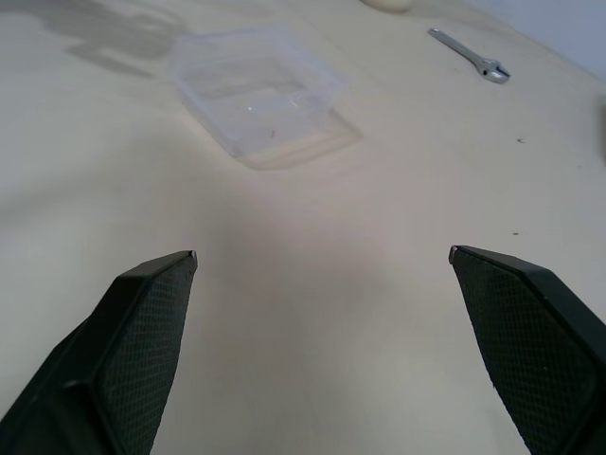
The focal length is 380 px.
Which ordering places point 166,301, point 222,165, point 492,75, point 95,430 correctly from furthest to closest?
point 492,75, point 222,165, point 166,301, point 95,430

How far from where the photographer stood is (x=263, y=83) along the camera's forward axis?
0.350m

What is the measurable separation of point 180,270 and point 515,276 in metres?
0.075

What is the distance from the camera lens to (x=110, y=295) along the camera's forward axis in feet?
0.225

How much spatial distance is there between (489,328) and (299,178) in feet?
0.684

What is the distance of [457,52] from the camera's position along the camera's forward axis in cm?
52.9

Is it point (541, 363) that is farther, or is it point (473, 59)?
point (473, 59)

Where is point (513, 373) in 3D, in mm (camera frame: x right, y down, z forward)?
(44, 31, 74)

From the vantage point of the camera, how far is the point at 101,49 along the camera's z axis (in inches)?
13.35

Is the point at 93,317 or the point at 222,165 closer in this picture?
the point at 93,317

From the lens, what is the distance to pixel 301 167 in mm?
289

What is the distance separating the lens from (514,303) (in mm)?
74

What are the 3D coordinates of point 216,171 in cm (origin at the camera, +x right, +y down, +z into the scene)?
(-5.8, -3.8, 27.3)

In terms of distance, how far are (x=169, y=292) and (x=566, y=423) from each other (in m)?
0.078

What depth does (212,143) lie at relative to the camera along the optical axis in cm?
29.1

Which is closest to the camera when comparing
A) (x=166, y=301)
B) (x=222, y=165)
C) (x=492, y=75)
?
(x=166, y=301)

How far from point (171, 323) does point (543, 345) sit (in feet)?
0.245

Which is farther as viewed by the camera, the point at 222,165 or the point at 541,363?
the point at 222,165

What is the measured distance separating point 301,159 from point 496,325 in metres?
0.230

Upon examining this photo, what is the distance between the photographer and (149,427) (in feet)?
0.230

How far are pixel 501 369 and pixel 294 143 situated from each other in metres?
0.253

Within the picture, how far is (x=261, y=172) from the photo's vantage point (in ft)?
0.916

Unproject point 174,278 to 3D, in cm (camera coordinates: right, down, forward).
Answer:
(-2.8, 1.3, 8.7)
